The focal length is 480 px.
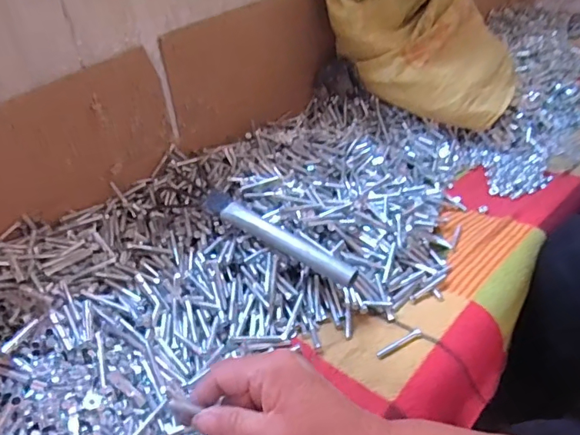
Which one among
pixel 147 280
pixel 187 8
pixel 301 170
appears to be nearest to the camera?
pixel 147 280

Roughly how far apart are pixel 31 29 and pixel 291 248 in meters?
0.378

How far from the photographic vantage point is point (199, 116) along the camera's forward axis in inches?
30.17

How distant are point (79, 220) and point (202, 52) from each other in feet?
0.995

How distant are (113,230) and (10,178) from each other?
0.441ft

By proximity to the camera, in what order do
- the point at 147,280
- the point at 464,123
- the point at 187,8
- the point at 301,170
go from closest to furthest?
the point at 147,280, the point at 187,8, the point at 301,170, the point at 464,123

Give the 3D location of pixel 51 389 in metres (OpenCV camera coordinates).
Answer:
(-0.223, 0.161, 0.448)

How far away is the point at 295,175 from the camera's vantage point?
73.3cm

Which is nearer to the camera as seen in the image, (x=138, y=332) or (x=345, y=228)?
(x=138, y=332)

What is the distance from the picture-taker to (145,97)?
26.29 inches

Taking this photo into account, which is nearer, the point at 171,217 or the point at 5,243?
the point at 5,243

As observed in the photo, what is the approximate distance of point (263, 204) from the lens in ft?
2.139

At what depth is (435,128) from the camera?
0.886 m

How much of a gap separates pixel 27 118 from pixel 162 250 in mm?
221

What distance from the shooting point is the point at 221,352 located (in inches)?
19.97

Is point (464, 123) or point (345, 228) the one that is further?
point (464, 123)

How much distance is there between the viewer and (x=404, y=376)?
0.498 meters

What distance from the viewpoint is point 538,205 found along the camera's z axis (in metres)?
0.759

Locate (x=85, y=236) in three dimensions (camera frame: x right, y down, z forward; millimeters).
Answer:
(-259, 24, 606)

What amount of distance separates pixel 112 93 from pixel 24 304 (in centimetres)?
28.3

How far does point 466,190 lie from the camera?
0.804 meters

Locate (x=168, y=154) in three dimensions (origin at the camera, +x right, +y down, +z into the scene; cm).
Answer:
(-18.7, -9.6, 73.3)

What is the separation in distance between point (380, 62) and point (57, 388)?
698 mm
